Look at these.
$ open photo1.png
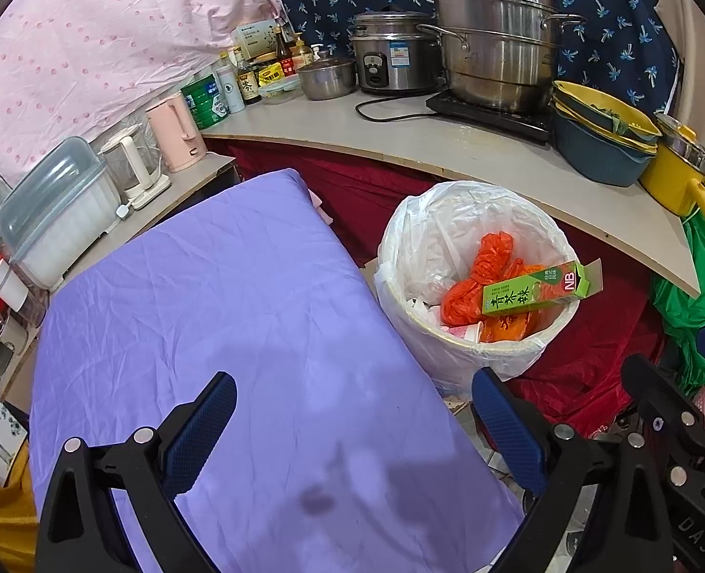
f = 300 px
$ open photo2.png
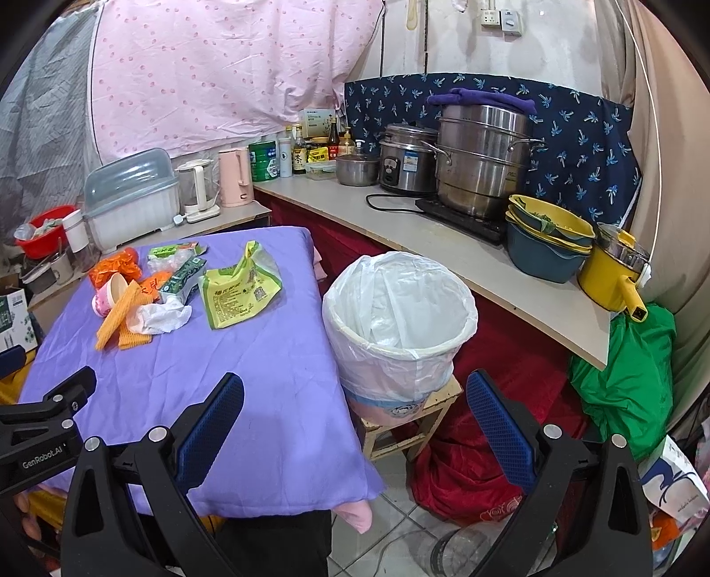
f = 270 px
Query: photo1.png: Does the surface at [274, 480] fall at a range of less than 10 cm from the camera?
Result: no
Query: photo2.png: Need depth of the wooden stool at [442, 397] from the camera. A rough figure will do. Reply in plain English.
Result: Somewhere near 60 cm.
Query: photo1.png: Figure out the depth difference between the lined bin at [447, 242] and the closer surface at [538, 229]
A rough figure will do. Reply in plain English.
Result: Just about 9 cm.
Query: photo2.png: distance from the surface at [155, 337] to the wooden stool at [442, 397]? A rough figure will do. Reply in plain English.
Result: Looks like 62 cm.
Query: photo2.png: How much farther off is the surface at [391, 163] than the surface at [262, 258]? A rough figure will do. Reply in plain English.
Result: 44 cm behind.
